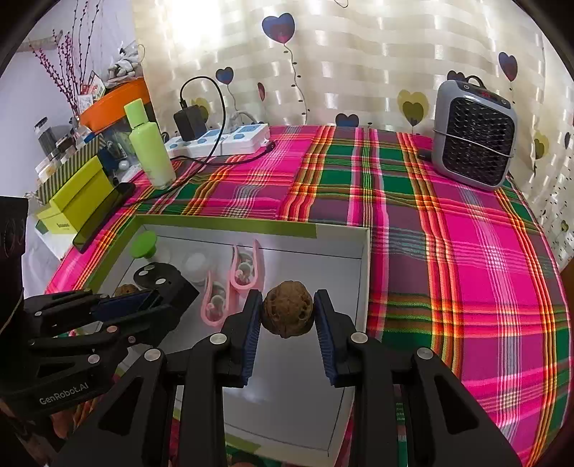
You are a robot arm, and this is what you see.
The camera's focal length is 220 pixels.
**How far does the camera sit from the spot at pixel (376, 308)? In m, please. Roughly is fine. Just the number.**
0.14

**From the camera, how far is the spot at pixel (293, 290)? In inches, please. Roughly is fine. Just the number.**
4

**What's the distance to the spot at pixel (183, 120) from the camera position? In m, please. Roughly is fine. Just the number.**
0.34

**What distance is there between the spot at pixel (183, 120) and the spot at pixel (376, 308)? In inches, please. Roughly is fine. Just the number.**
17

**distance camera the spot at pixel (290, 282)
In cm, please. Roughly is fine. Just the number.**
11

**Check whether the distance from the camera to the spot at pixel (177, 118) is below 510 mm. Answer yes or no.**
Yes

